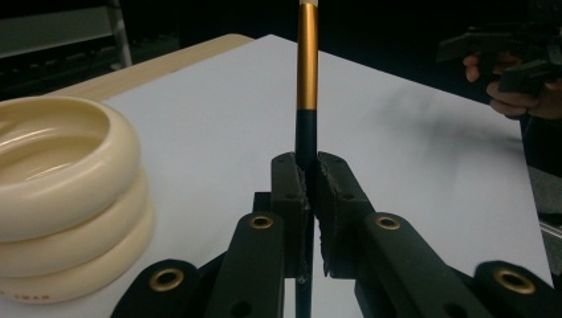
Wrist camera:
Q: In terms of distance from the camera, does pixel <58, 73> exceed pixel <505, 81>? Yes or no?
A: Yes
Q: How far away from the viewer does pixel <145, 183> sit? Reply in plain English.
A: About 7.9 inches from the camera.
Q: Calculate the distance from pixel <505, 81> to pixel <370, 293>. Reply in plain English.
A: Somewhere around 12.7 inches.
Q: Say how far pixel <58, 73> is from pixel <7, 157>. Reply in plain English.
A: I get 76.6 inches.
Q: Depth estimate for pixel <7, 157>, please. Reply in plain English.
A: Roughly 7.4 inches from the viewpoint.
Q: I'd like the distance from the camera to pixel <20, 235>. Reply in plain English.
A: Pixel <20, 235> sits about 5.4 inches away.
